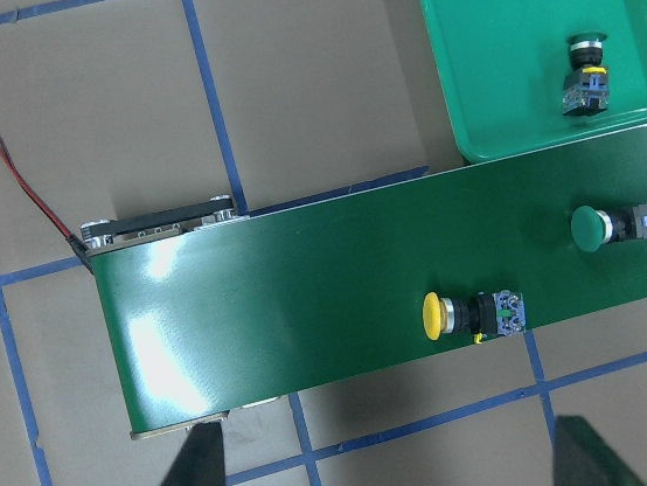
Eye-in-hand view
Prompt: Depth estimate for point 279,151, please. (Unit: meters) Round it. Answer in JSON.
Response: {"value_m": 0.53}

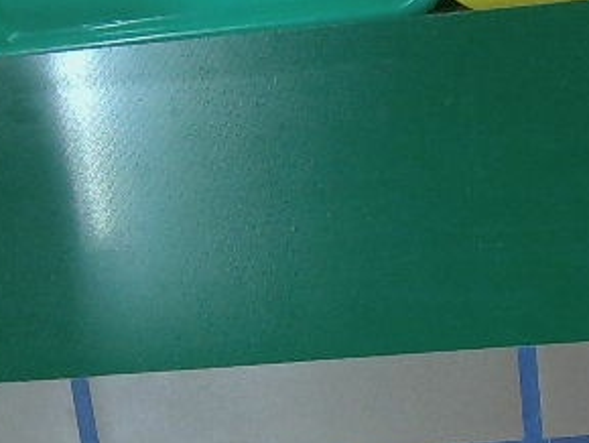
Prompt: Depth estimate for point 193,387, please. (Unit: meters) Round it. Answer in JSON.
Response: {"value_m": 0.53}

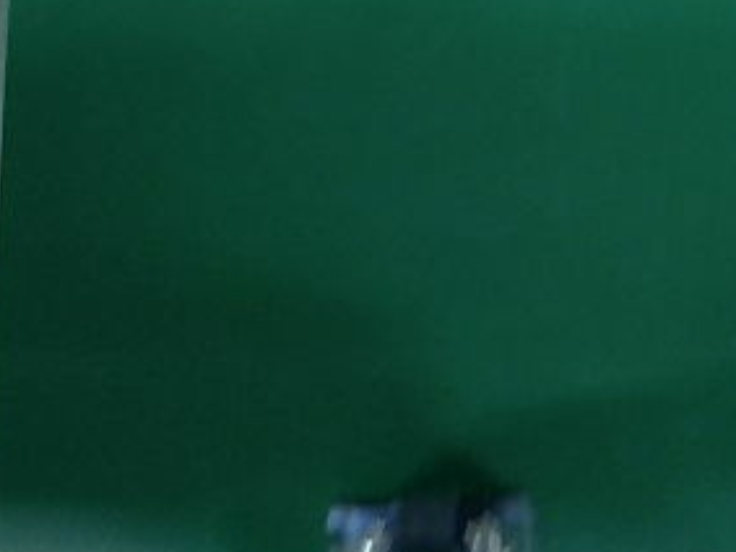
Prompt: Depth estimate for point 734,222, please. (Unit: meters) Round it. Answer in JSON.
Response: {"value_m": 0.21}

